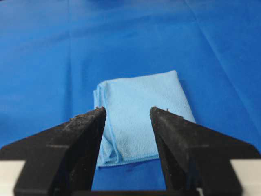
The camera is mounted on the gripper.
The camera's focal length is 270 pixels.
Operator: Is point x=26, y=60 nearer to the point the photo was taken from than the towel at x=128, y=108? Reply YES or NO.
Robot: NO
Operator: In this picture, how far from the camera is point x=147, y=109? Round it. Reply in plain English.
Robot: In camera coordinates, point x=147, y=109 has a depth of 0.41 metres.
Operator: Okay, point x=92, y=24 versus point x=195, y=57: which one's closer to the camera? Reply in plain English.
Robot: Checking point x=92, y=24 against point x=195, y=57, the one with less depth is point x=195, y=57.
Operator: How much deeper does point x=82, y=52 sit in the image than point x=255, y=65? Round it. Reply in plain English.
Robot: The camera's distance to point x=82, y=52 is greater than its distance to point x=255, y=65 by 0.08 metres.
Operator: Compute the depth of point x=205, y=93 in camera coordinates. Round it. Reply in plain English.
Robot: Measured from the camera, point x=205, y=93 is 0.44 metres away.
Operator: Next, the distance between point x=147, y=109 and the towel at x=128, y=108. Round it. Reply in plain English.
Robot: The real-world distance between point x=147, y=109 and the towel at x=128, y=108 is approximately 0.03 metres.
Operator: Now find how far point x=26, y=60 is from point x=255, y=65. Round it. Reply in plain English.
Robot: The vector from point x=255, y=65 to point x=26, y=60 has a length of 0.44 metres.
